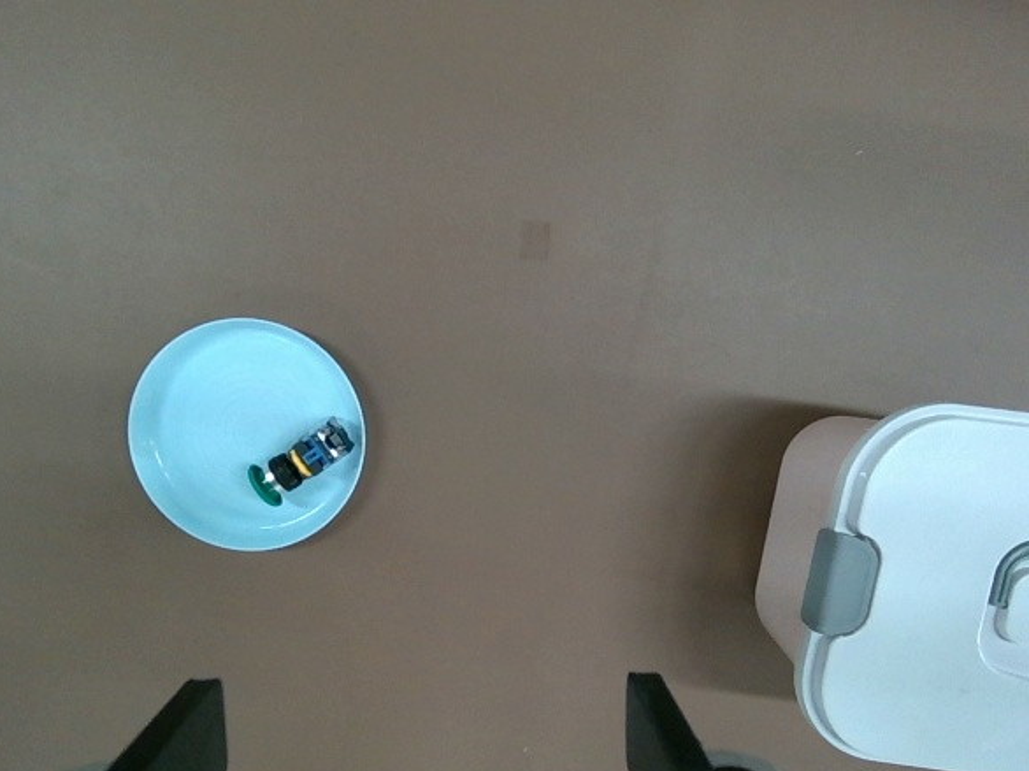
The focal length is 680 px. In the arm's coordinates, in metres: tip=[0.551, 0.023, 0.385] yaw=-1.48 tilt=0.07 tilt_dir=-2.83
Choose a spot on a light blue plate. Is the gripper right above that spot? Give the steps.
Light blue plate: at (239, 387)
Where the gripper would land: (452, 430)
Error right in the image ≈ -0.167 m
Error up in the image ≈ 0.039 m
Image right, in the arm's axes = (cos(yaw), sin(yaw)) = (cos(-1.48), sin(-1.48)) = (0.091, -0.996)
Image up, in the arm's axes = (-sin(yaw), cos(yaw)) = (0.996, 0.091)
Move = error right × image right + error up × image up = -0.167 × (0.091, -0.996) + 0.039 × (0.996, 0.091) = (0.024, 0.170) m
Target = tip + move = (0.551, 0.023) + (0.024, 0.170) = (0.575, 0.193) m
Length of the move = √(0.024² + 0.170²) = 0.172 m
Lined up (within 0.02 m)? 0.172 ≥ 0.02, so no
